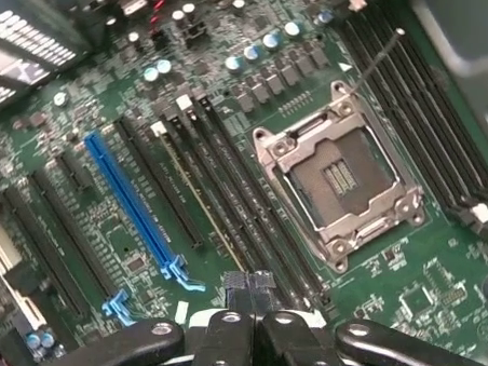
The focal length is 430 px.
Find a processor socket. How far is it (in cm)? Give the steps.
Pixel: (336, 167)
Edges: (305, 118), (376, 237)
Apparent size = √((376 − 305)² + (237 − 118)²) = 139 px
True size ≈ 8.4 cm
Depth = focal length × true size / apparent size = 430 × 8.4 / 139 = 26.0 cm
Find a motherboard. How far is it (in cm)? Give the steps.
Pixel: (273, 122)
Edges: (34, 330), (452, 80)
Apparent size = √((452 − 34)² + (330 − 80)²) = 487 px
True size ≈ 29.4 cm
Depth = focal length × true size / apparent size = 430 × 29.4 / 487 = 26.0 cm
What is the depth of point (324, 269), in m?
0.263
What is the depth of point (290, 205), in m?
0.260
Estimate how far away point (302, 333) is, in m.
0.101
